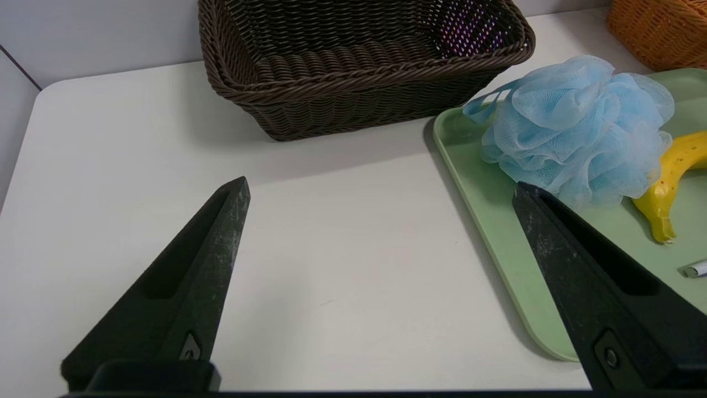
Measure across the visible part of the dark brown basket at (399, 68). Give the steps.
Physical size: about 26.0 cm
Edges: (206, 70), (504, 70)
Size in pixels = 504 - 206 = 298 px
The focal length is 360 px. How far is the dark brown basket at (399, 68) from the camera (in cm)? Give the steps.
Distance = focal length * physical size / size in pixels = 360 * 26.0 / 298 = 31.4 cm
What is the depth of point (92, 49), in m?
0.41
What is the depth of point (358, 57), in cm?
44.2
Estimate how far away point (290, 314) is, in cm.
28.6
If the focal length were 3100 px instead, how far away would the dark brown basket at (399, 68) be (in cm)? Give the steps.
Distance = focal length * physical size / size in pixels = 3100 * 26.0 / 298 = 270.5 cm
